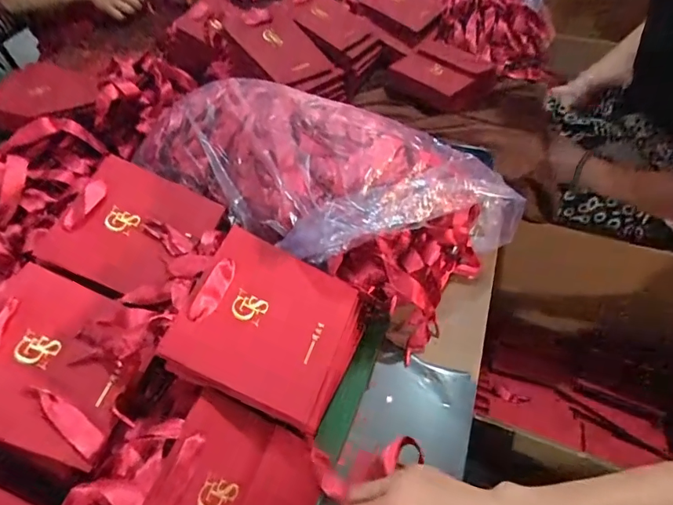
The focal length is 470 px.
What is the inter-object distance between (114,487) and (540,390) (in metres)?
0.698

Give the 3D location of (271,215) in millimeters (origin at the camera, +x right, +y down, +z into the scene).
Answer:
(-72, -41, 516)

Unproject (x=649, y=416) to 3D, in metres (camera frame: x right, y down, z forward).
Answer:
(0.511, 0.269, 0.760)

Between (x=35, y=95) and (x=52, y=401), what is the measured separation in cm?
60.0

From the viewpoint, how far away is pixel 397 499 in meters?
0.334

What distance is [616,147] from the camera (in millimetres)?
809

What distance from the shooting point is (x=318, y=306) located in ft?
1.475

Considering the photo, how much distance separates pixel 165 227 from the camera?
1.629 feet

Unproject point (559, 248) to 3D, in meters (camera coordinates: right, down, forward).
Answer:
(0.396, -0.006, 0.825)

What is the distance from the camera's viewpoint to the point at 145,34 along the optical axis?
113.0cm

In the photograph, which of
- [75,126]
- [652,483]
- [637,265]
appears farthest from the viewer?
[637,265]

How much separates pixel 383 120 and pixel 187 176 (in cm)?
24.5

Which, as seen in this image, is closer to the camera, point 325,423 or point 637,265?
point 325,423

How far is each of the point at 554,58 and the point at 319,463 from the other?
1.047 m

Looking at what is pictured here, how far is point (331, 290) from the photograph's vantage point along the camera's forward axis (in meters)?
0.460

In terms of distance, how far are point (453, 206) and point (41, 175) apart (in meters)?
0.482

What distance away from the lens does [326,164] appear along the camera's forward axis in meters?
0.517

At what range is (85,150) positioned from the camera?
59.9cm

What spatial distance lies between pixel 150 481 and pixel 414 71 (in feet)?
2.381

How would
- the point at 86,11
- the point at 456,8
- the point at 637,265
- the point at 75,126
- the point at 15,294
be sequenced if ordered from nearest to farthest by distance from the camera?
the point at 15,294 < the point at 75,126 < the point at 637,265 < the point at 456,8 < the point at 86,11

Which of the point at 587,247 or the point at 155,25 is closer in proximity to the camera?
the point at 587,247

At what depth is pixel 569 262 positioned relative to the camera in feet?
2.734

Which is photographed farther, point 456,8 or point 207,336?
point 456,8
